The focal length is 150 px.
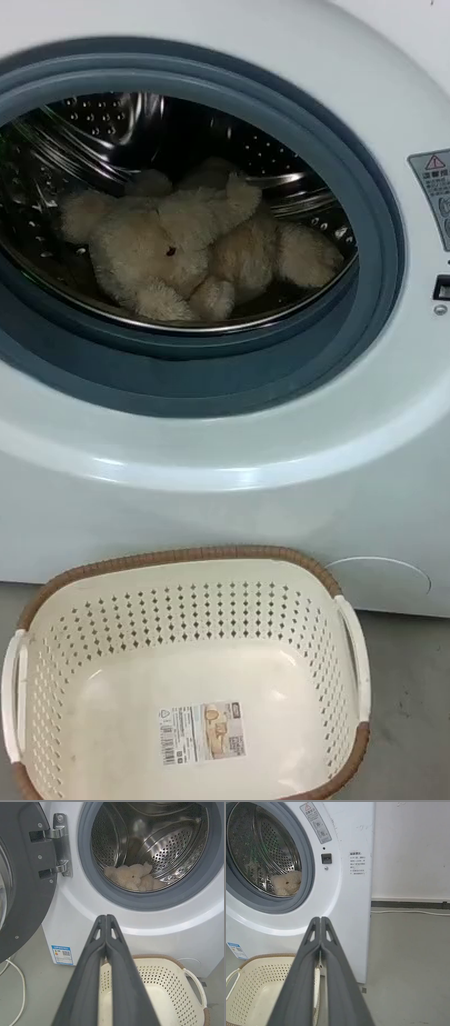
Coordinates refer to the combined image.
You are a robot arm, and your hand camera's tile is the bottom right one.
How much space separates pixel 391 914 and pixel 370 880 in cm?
65.4

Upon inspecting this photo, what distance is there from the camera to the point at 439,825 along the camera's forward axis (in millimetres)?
704

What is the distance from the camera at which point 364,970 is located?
52.2 cm

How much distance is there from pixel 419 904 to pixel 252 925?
87.8 centimetres

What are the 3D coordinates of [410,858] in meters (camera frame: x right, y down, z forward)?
(0.358, -0.281, 0.805)

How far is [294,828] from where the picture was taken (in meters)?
0.31

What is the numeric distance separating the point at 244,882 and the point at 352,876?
40.3 centimetres

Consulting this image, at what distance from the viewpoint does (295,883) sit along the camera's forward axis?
1.988 feet

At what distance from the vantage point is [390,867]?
0.85 meters

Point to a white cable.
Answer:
[442, 913]

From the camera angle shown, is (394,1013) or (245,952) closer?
(394,1013)

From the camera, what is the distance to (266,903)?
1.598ft

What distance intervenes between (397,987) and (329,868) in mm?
504

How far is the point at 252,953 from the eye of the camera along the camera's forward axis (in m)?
0.62

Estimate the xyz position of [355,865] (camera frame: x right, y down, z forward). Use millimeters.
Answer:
(35, -99, 316)

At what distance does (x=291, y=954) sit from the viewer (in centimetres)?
54.1

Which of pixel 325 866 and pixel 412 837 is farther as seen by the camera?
pixel 412 837

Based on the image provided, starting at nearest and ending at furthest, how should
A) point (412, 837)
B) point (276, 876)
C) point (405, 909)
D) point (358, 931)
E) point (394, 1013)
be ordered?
point (358, 931)
point (394, 1013)
point (276, 876)
point (412, 837)
point (405, 909)
